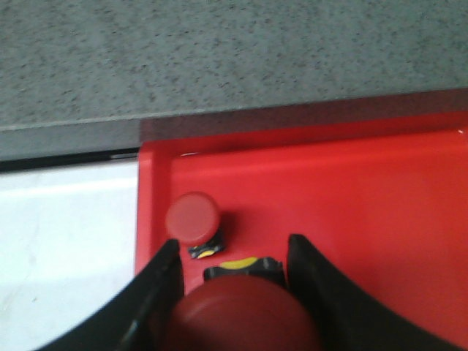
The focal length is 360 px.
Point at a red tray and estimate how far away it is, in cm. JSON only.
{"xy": [374, 190], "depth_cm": 32.9}
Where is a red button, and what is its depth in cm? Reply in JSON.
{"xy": [192, 217], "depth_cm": 25.1}
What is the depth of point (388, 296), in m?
0.294
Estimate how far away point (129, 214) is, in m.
0.336
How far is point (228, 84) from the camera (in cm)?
27.3
